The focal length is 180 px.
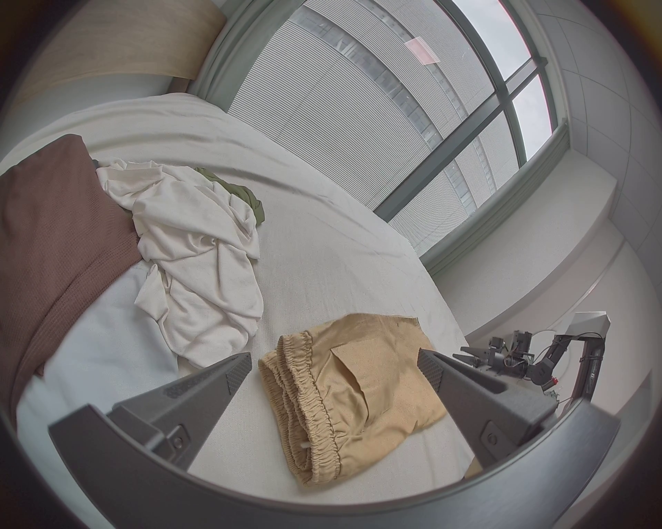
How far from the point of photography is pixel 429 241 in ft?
5.455

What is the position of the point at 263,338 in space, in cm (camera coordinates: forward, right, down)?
(20.3, -8.3, 9.0)

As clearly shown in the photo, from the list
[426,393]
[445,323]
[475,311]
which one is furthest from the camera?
[475,311]

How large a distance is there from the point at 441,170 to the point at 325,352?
1.511m

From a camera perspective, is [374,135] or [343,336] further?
[374,135]

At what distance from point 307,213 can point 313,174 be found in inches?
19.45

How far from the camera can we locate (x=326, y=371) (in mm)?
193

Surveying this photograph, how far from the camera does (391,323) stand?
397 millimetres

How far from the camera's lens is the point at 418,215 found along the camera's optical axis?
1.440 metres

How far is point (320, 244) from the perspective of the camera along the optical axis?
17.11 inches

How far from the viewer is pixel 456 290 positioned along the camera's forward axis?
5.607ft

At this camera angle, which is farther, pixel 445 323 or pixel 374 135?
pixel 374 135

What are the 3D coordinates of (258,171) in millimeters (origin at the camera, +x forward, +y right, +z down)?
(444, -203, -262)

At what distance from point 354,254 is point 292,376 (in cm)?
41.4

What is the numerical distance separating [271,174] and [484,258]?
212.7 centimetres

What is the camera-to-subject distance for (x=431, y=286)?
3.348 feet

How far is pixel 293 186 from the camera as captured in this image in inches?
21.12

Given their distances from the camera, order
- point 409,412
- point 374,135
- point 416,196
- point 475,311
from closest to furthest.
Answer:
point 409,412, point 374,135, point 416,196, point 475,311

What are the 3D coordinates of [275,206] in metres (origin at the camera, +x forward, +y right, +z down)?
(0.406, -0.132, -0.141)

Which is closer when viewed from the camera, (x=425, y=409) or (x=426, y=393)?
(x=425, y=409)

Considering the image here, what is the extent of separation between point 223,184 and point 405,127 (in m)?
1.309

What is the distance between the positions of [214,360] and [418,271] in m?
1.085

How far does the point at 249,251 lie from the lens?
0.239 meters
